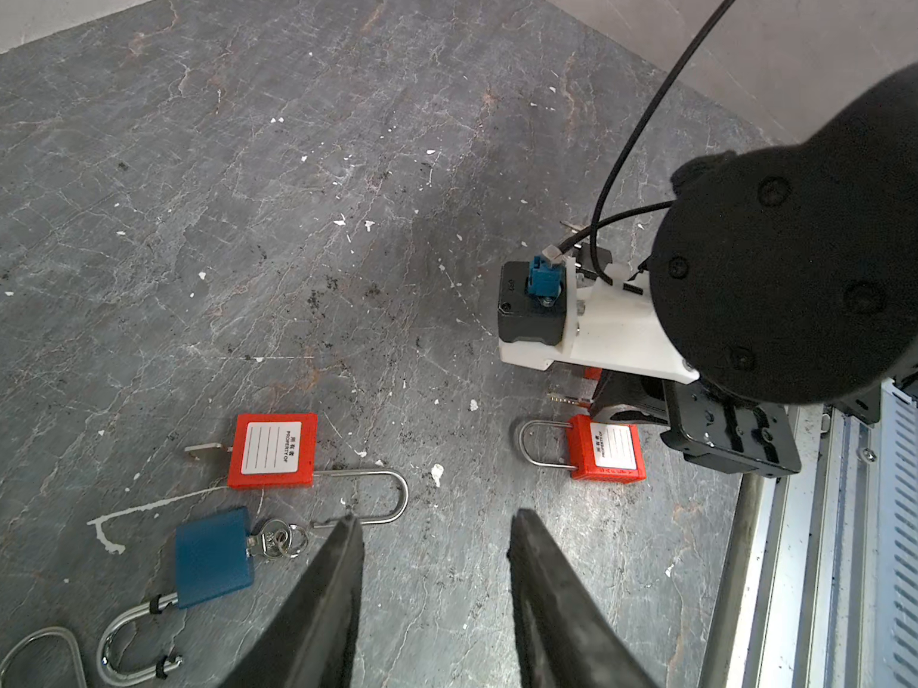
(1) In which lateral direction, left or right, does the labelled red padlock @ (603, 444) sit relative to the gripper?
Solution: Right.
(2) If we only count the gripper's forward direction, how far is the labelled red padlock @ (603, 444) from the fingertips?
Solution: 14.5 centimetres.
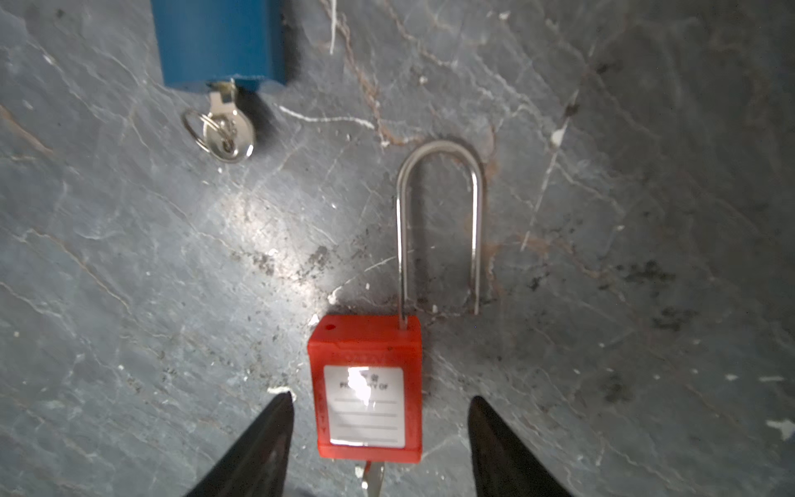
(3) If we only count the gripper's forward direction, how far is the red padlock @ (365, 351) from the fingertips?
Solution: 0.7 centimetres.
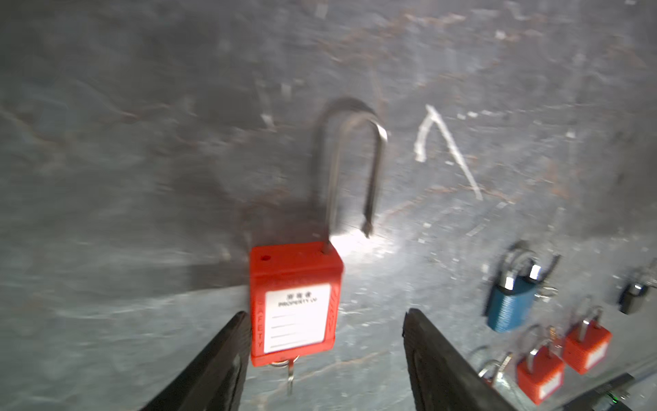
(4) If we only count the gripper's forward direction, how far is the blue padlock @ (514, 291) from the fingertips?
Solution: 6.0 centimetres.
